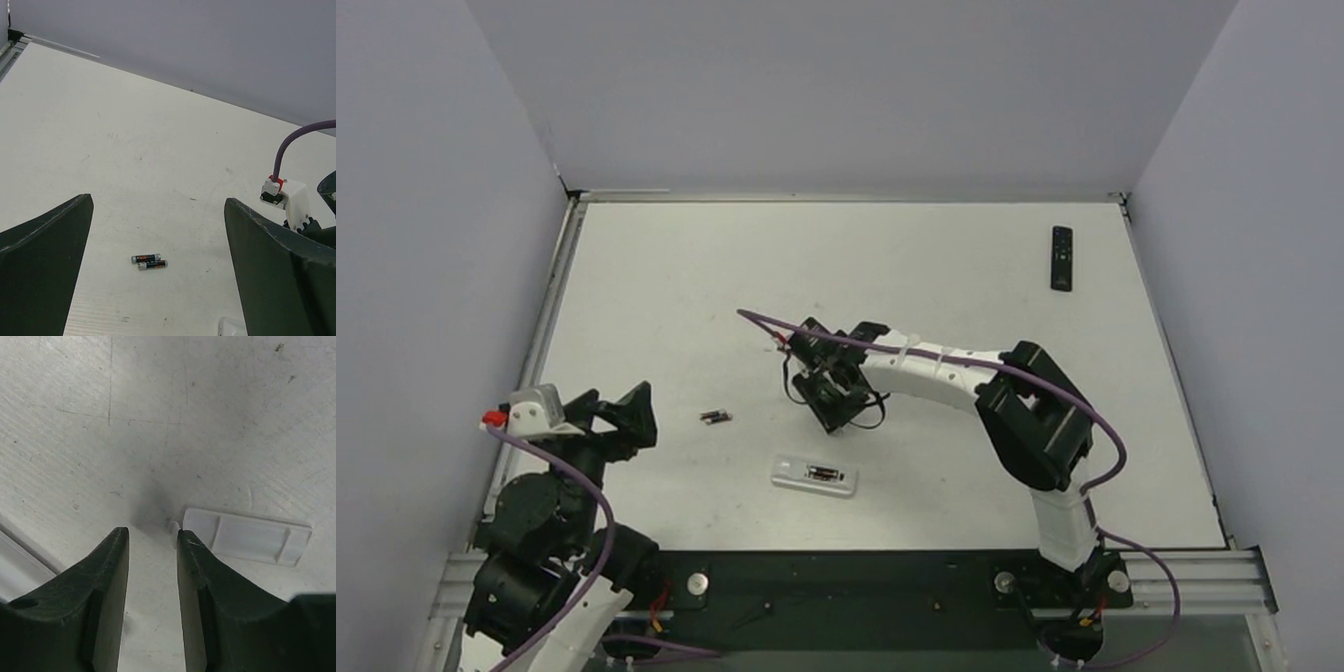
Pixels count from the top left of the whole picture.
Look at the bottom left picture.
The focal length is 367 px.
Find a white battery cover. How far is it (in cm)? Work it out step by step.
Pixel: (249, 538)
Opposite edges: (182, 527), (306, 548)
Size in the image = √((306 - 182)² + (548 - 527)²) = 126 px
Actual size ≈ 5.6 cm
Depth = focal length · actual size / size in the image = 367 · 5.6 / 126 = 16.3 cm
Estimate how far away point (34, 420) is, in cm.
13.9
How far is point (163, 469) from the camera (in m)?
0.146
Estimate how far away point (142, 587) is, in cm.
18.3
